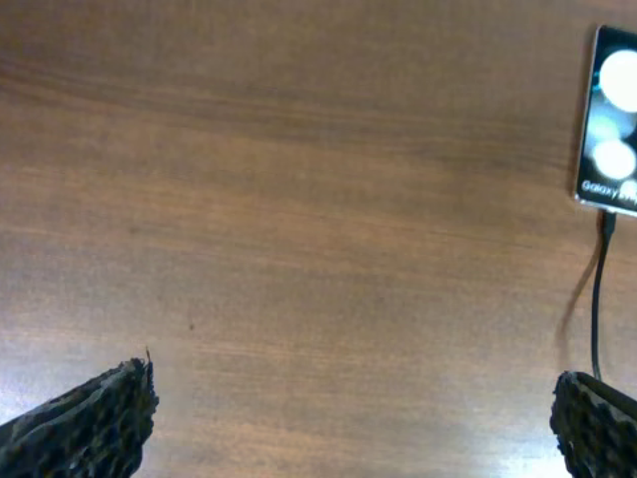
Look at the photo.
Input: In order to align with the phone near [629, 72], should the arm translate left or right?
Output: right
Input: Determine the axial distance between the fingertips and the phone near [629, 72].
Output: 343 mm
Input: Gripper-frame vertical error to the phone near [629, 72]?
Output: 38 mm up
